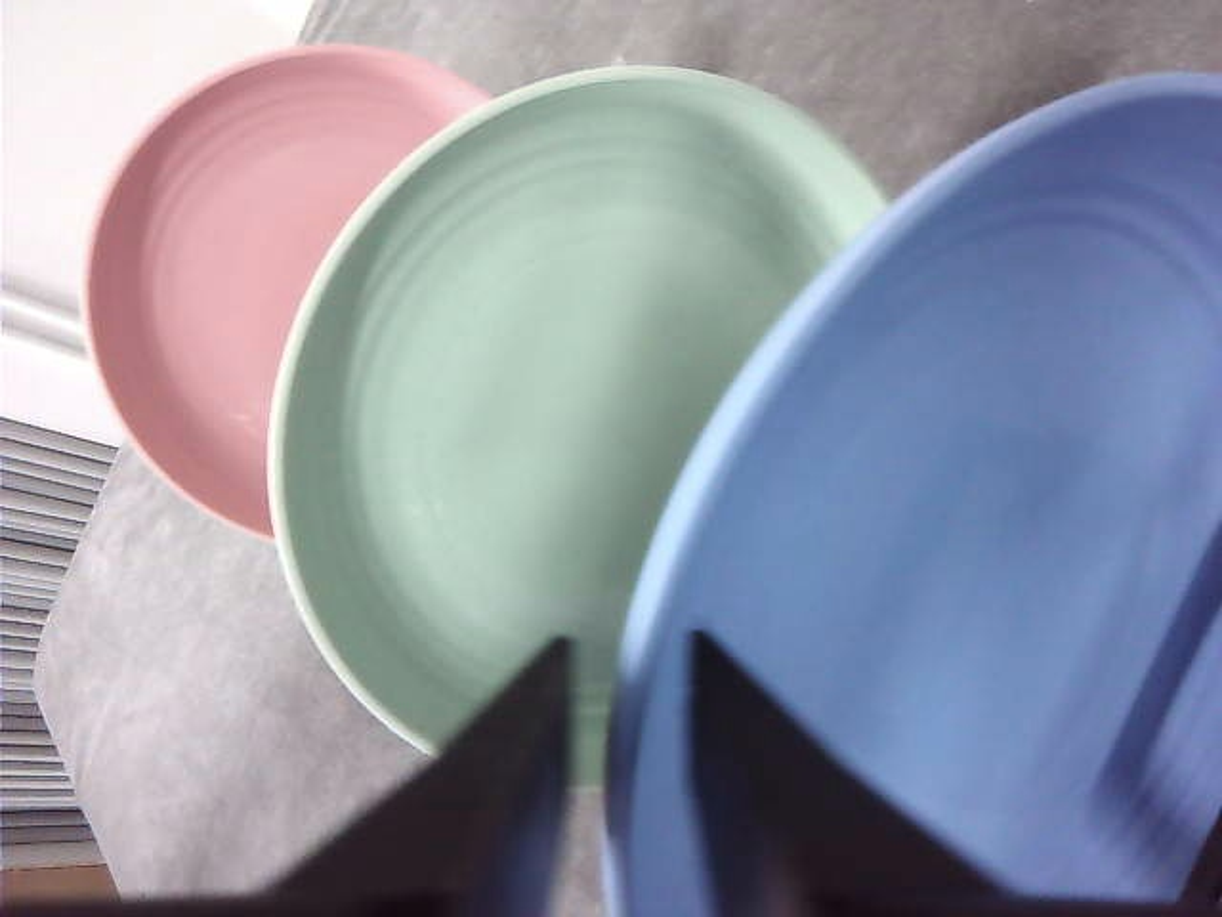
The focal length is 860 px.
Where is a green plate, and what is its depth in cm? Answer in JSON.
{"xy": [527, 323], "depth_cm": 23.2}
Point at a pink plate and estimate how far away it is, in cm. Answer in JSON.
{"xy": [226, 205], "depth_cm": 33.4}
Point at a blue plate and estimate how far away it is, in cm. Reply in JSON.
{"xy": [944, 516], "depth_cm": 16.1}
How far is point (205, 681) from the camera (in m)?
0.57
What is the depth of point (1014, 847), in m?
0.19
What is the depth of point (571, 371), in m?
0.24
